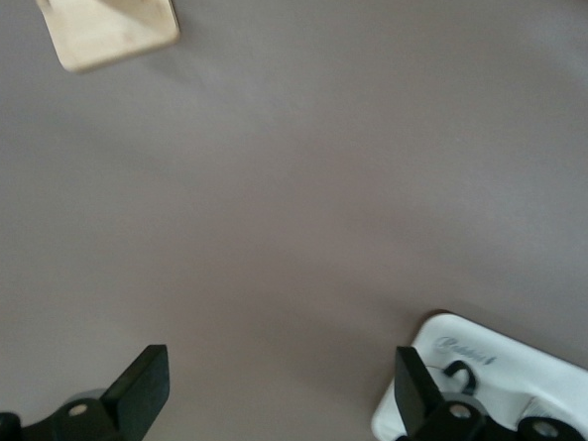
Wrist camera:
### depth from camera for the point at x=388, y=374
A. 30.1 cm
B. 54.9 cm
B. 54.9 cm

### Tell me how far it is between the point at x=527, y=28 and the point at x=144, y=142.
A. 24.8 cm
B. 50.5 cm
B. 50.5 cm

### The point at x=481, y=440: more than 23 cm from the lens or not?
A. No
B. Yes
A. No

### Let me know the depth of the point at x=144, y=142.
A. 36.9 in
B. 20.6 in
B. 20.6 in

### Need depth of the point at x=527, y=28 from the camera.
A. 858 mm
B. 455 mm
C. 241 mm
B. 455 mm

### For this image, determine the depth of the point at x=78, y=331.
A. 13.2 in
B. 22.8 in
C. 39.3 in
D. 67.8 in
B. 22.8 in

